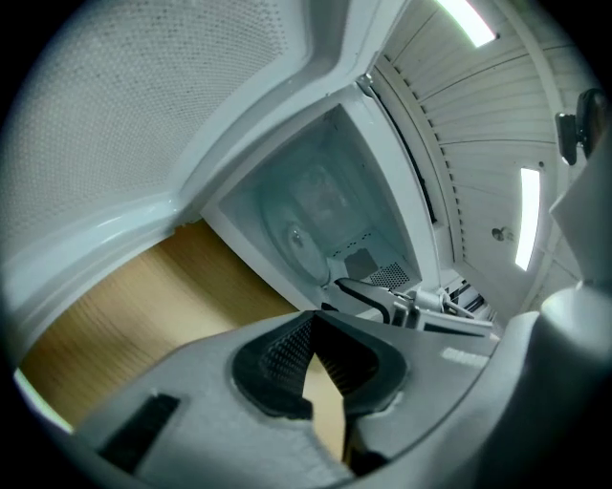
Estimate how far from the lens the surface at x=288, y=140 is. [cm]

Depth: 12.6 cm.

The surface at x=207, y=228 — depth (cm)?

Roughly 15.9 cm.

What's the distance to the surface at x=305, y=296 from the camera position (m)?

Depth: 0.208 m.

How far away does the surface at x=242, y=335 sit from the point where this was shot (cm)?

The camera is 6.7 cm from the surface at x=242, y=335.

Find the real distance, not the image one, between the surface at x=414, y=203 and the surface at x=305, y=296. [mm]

roughly 194 mm

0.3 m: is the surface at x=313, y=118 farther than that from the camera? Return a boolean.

false

